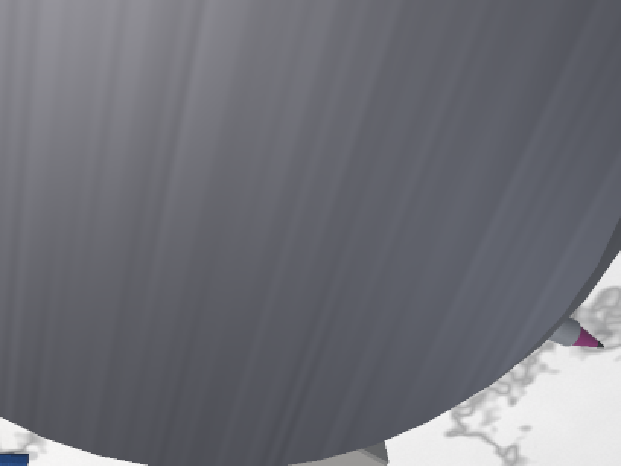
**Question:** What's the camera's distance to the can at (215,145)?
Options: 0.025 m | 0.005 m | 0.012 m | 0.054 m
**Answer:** 0.054 m

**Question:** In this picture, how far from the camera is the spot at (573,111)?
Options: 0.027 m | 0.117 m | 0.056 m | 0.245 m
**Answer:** 0.056 m

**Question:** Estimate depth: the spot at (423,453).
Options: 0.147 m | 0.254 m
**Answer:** 0.254 m

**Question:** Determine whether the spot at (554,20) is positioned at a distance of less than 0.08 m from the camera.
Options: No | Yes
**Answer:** Yes

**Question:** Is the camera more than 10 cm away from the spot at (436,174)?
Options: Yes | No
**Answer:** No

